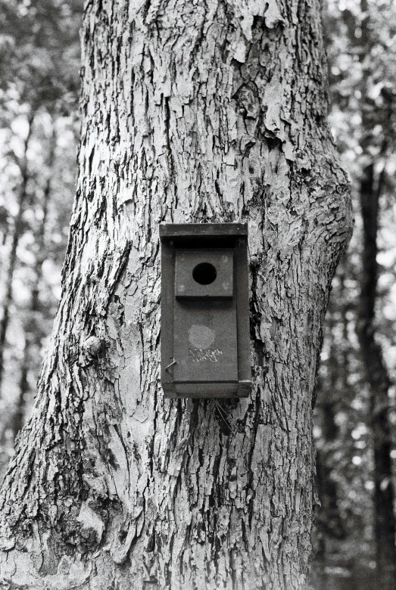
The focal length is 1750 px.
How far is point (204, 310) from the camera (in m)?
3.204
